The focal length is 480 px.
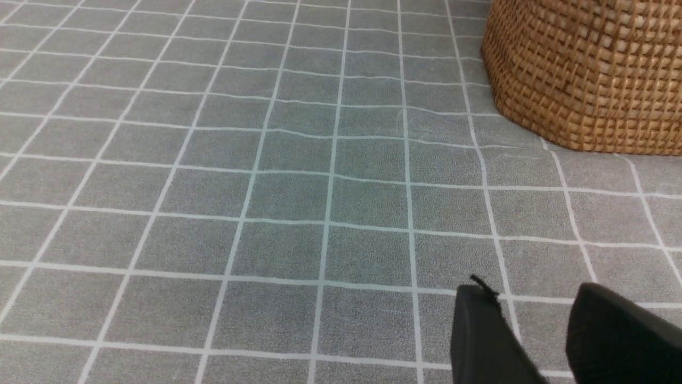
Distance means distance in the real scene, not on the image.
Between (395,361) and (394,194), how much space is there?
10.6 centimetres

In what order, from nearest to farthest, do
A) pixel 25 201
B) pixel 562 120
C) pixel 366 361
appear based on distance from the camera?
pixel 366 361
pixel 25 201
pixel 562 120

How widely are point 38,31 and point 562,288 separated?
1.439 feet

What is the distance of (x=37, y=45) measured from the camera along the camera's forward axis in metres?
0.386

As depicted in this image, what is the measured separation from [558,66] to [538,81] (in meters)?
0.017

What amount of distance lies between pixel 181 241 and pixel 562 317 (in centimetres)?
19.8

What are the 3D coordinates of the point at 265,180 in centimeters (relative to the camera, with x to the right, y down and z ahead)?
(-4.8, -1.1, 29.3)

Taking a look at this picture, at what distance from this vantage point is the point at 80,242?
0.252 metres

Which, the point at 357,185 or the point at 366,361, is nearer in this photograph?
the point at 366,361

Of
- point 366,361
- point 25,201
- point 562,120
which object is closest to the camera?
point 366,361

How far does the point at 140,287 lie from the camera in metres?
0.236

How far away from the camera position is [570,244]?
27.1cm

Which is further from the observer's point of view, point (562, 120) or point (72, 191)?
point (562, 120)

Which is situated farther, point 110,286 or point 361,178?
point 361,178

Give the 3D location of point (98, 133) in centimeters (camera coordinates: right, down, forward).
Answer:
(-16.0, -4.2, 31.5)

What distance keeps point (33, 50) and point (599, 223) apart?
0.426m

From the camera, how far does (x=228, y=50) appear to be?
0.398 metres

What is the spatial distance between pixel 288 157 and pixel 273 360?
137 millimetres

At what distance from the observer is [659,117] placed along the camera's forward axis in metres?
0.308

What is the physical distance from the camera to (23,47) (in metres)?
0.382

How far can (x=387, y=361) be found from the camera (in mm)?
216

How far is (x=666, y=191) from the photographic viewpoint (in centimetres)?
30.7

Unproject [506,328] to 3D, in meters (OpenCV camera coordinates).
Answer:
(0.031, 0.025, 0.092)
